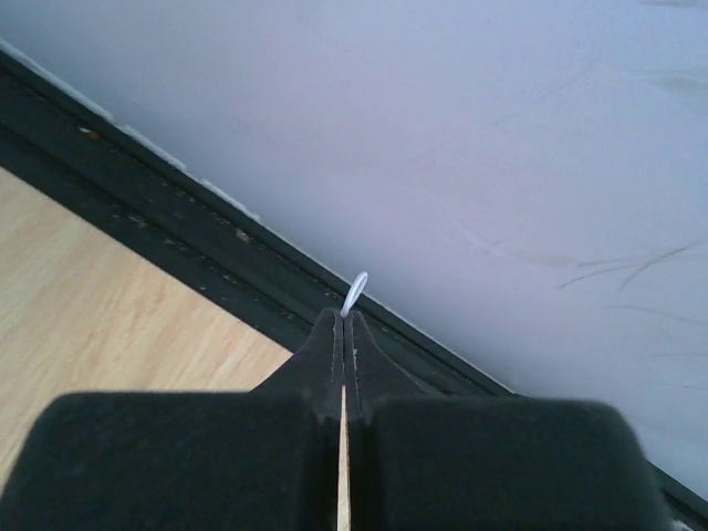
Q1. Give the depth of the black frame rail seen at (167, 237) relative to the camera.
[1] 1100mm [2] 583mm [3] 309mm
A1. 3

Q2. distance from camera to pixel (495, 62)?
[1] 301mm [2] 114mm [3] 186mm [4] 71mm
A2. 3

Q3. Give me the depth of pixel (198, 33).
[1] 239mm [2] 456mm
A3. 1

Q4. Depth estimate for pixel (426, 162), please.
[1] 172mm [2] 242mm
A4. 2

